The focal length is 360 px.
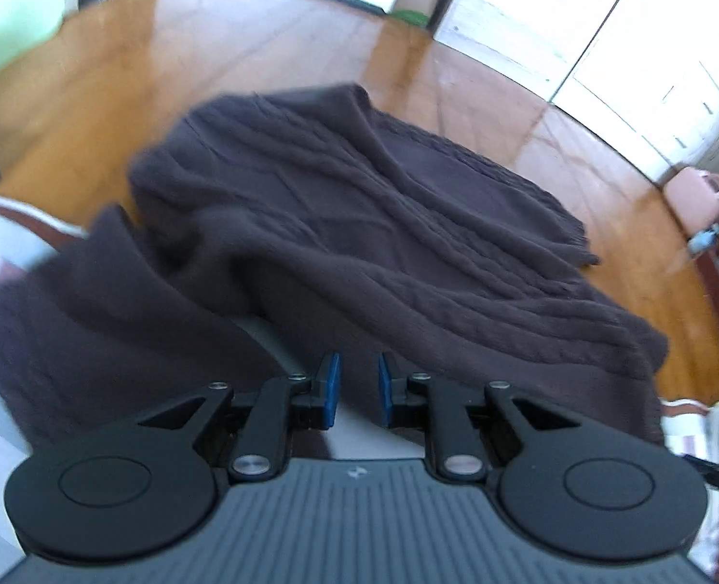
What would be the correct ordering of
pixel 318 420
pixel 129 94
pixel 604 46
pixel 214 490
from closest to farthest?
1. pixel 214 490
2. pixel 318 420
3. pixel 129 94
4. pixel 604 46

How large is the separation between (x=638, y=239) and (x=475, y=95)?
1.687 ft

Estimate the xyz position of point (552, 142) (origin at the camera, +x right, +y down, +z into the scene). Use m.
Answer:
(0.470, -0.366, 0.733)

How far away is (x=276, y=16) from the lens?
601 millimetres

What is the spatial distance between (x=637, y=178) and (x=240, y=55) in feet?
4.731

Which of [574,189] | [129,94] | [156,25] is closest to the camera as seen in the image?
[129,94]

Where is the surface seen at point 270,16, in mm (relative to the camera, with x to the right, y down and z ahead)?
(-193, -601, 596)

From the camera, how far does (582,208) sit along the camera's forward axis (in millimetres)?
583

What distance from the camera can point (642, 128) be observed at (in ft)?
3.203

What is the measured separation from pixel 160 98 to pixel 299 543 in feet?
1.501

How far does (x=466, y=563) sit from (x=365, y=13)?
1.191 metres

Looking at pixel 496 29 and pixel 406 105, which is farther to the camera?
pixel 496 29

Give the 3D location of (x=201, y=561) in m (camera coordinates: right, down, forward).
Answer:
(-0.024, 0.041, 0.039)

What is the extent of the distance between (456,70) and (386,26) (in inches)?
10.27

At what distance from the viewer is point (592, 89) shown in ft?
3.058

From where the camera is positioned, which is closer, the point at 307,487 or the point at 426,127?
the point at 307,487

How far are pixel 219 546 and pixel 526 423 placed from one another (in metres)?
0.067

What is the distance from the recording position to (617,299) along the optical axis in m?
0.466

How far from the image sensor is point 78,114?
28.1cm

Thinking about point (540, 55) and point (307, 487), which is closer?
point (307, 487)

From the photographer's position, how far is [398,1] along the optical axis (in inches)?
32.46

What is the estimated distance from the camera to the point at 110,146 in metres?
0.274

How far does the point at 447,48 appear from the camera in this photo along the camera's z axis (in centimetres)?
88.3
